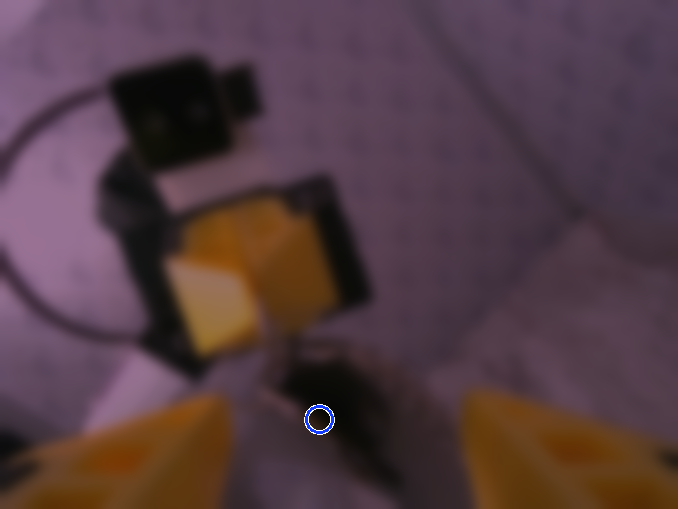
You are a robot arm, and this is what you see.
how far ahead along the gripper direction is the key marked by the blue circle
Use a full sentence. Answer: The along-axis distance from the fingertips to the key marked by the blue circle works out to 1.6 cm.
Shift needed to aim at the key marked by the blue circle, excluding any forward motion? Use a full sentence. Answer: Lining the jaws up with the key marked by the blue circle requires a translation of 0.7 cm to the left and 2.0 cm down.
